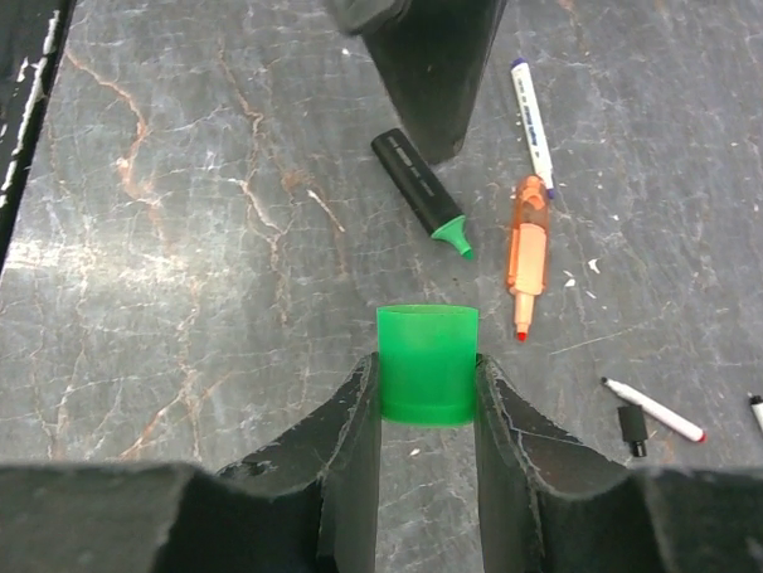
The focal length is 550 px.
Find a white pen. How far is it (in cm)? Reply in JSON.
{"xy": [666, 416], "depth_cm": 36.7}
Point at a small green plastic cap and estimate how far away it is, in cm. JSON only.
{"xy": [428, 333], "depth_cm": 13.7}
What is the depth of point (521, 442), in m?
0.088
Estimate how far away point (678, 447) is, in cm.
37.3
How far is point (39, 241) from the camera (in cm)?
28.4
